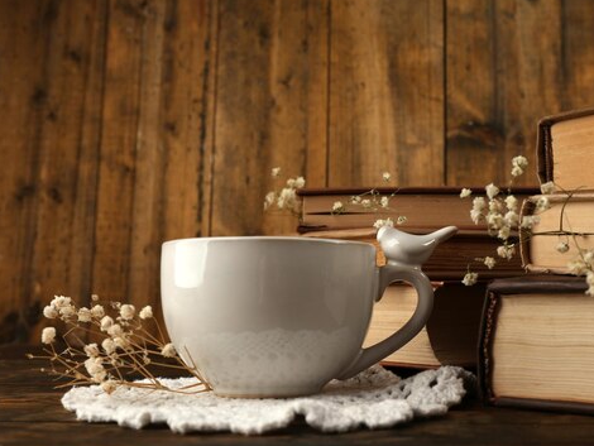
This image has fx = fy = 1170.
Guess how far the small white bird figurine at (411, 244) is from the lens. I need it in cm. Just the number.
56
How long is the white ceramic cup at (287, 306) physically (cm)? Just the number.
12
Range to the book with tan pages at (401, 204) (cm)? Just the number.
67
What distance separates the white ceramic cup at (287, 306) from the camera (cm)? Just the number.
50
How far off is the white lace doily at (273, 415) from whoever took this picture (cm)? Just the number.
47
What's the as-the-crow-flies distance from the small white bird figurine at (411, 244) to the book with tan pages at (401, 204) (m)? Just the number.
0.11
